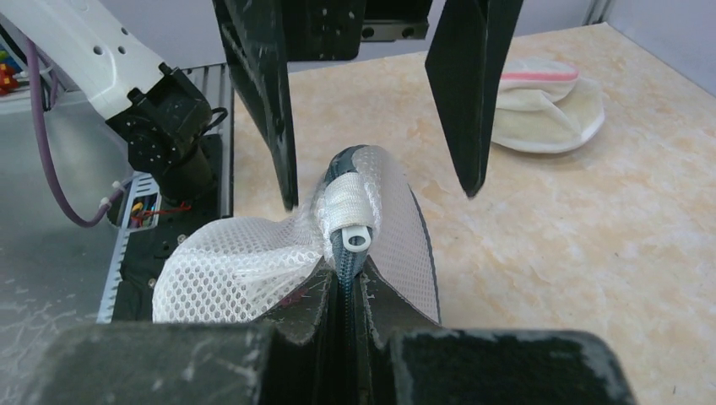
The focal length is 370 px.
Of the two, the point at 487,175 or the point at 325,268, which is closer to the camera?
the point at 325,268

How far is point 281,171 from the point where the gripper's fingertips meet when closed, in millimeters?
45

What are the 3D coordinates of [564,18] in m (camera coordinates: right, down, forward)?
(0.412, -0.372, 0.721)

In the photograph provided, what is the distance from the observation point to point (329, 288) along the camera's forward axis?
0.324 ft

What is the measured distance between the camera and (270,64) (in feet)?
0.385

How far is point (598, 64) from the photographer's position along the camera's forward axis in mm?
606

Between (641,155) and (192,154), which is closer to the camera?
(192,154)

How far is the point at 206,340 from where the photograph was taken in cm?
3.2

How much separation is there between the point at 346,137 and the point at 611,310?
14.55 inches

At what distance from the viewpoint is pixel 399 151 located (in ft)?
1.627

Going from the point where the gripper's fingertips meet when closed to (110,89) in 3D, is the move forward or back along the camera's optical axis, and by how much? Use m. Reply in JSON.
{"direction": "forward", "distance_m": 0.171}

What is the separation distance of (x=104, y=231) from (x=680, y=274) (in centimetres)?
62.9

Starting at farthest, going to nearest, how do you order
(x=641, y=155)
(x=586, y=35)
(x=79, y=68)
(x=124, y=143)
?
(x=586, y=35)
(x=124, y=143)
(x=641, y=155)
(x=79, y=68)

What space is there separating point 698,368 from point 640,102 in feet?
1.295

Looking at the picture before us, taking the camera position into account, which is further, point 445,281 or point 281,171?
point 445,281

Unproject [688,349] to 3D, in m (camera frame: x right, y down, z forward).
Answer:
(0.289, 0.127, 0.317)

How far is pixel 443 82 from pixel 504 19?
0.036 meters

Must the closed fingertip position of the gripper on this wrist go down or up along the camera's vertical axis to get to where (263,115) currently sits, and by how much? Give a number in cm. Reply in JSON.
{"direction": "up", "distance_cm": 5.6}

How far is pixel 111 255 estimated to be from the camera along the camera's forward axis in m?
0.405

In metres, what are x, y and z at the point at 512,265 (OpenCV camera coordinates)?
(0.161, 0.063, 0.378)

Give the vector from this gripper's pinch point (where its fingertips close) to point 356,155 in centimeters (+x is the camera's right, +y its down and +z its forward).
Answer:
(0.3, -4.1, 0.3)

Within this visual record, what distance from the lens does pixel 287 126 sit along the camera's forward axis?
0.402 feet

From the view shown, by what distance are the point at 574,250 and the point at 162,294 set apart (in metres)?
0.389

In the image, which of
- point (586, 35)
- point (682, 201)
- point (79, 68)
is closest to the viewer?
point (79, 68)

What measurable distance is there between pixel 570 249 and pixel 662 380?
5.25 inches

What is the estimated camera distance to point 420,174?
1.532ft

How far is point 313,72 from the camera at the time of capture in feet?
2.080
